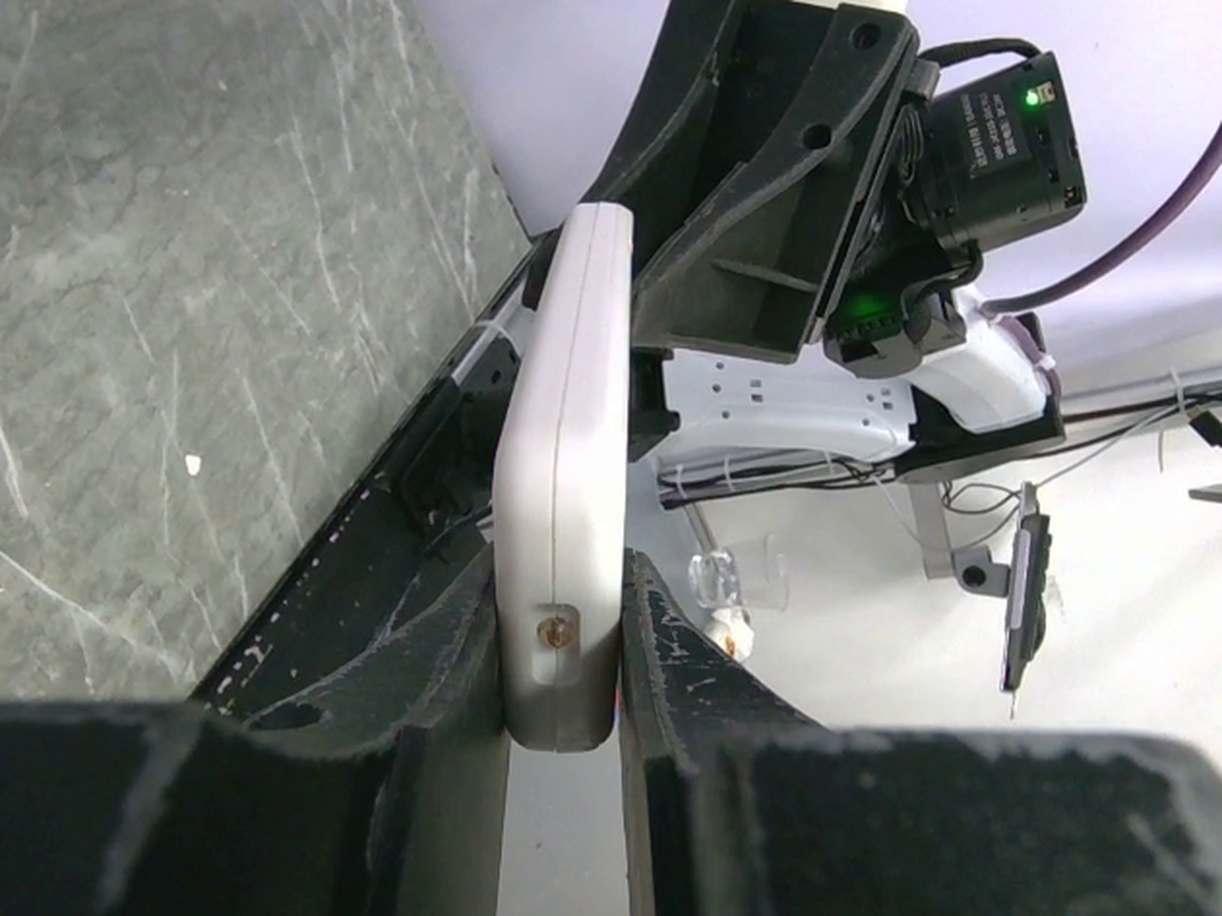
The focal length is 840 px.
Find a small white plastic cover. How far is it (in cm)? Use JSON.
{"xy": [558, 456], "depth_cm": 10.3}
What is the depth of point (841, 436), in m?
0.57
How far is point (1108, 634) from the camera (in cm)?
107.1
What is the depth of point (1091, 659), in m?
1.10
